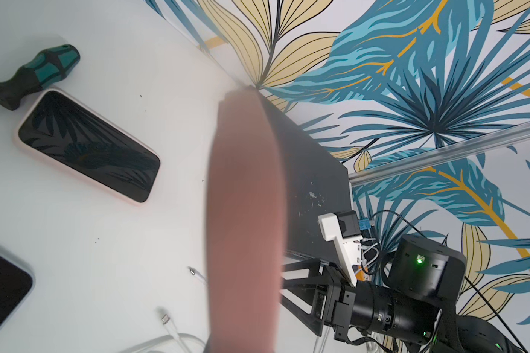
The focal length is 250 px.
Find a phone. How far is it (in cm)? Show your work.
Position in the image: (62, 129)
Edges: (78, 172), (105, 121)
Size in pixels = sqrt((105 - 78)^2 + (172 - 121)^2) = 58 px
Actual size: about 6.9 cm
Distance from the camera = focal length * actual size / size in pixels = 250 * 6.9 / 58 = 29.7 cm
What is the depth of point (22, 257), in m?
0.239
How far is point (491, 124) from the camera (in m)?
0.649
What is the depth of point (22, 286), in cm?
22.9
